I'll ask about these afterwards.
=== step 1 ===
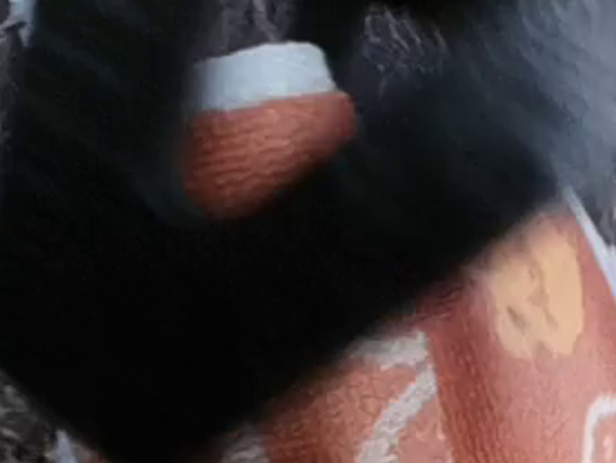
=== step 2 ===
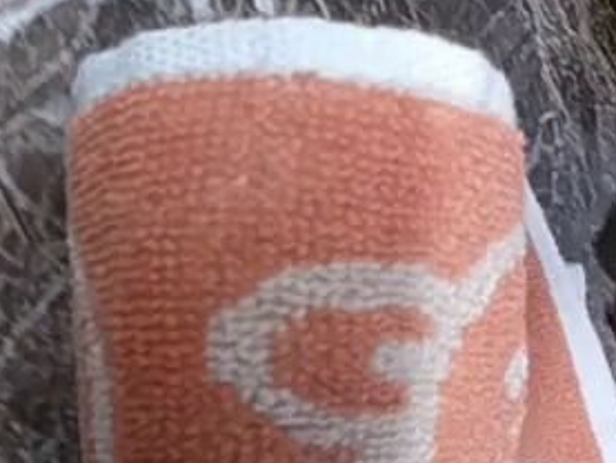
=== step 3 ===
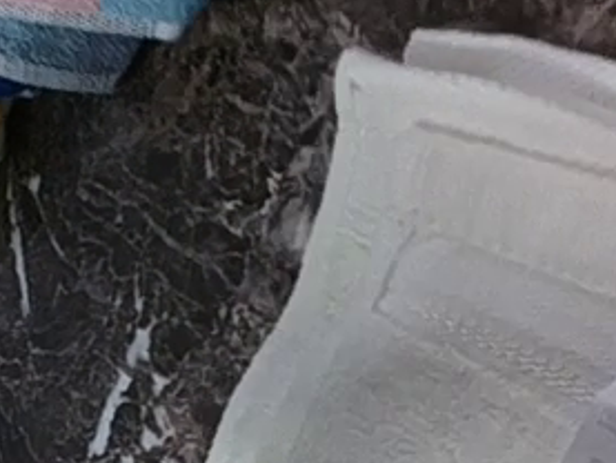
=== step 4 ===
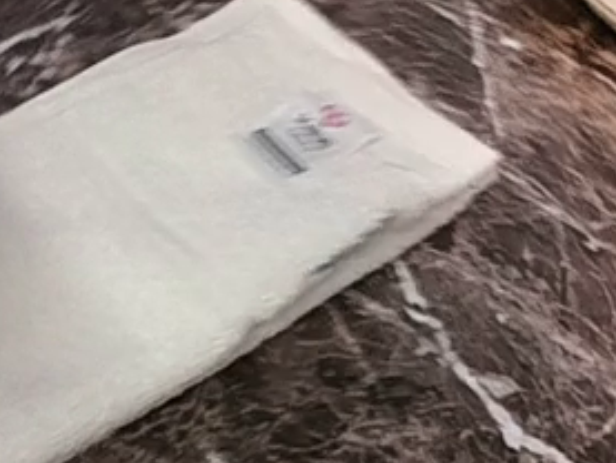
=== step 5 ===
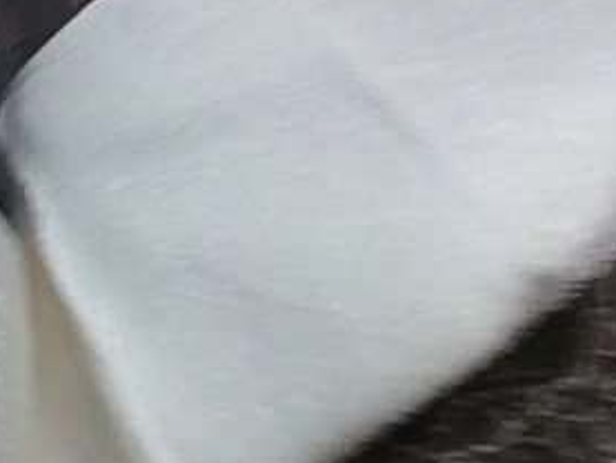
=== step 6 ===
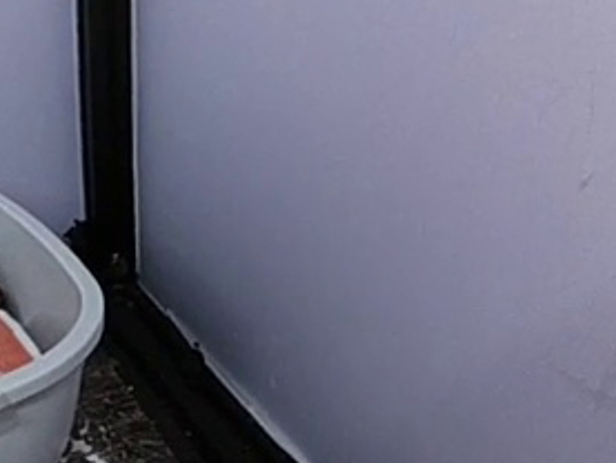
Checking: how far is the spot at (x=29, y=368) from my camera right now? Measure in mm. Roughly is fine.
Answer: About 237 mm.
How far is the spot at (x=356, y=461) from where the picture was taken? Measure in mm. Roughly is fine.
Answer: About 344 mm.
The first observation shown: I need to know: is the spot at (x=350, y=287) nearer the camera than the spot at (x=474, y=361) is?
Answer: Yes.
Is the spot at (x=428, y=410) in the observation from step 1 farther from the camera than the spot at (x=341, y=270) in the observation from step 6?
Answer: No.
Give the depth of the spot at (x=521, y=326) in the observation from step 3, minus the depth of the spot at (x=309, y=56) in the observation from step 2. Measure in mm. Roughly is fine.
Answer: 46 mm.
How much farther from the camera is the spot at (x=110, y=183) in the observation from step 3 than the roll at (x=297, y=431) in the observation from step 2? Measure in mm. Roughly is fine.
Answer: 133 mm.
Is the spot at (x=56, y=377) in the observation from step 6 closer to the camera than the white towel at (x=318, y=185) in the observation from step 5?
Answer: No.
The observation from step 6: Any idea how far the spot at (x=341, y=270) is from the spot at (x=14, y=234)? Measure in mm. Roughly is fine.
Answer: About 158 mm.
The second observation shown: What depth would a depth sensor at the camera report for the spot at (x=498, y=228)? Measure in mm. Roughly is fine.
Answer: About 79 mm.
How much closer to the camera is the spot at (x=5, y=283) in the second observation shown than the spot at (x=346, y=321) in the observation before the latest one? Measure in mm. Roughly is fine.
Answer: 26 mm.
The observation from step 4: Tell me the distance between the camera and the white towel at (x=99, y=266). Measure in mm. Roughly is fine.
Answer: About 220 mm.
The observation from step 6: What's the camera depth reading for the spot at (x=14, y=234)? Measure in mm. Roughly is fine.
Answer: About 350 mm.
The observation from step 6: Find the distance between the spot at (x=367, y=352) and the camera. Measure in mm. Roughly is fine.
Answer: About 327 mm.
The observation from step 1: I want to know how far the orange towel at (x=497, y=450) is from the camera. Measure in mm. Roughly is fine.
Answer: About 133 mm.
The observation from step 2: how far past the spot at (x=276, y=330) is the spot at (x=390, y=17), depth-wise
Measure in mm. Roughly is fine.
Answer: About 92 mm.
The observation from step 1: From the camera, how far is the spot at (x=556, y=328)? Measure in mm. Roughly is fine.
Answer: About 159 mm.
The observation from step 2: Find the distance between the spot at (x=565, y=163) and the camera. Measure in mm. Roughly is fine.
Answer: About 185 mm.
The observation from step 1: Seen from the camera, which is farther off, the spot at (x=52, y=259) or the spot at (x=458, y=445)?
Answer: The spot at (x=458, y=445).
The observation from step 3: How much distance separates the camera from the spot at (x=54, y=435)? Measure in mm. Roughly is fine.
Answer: About 197 mm.
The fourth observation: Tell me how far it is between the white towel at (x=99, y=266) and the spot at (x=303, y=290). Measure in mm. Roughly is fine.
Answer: About 61 mm.
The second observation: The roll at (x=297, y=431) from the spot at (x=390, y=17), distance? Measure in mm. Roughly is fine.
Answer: About 112 mm.
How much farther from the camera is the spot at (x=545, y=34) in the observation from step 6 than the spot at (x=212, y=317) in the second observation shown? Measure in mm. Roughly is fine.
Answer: 158 mm.
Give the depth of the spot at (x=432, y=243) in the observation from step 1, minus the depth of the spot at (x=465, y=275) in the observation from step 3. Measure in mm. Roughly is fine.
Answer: -84 mm.
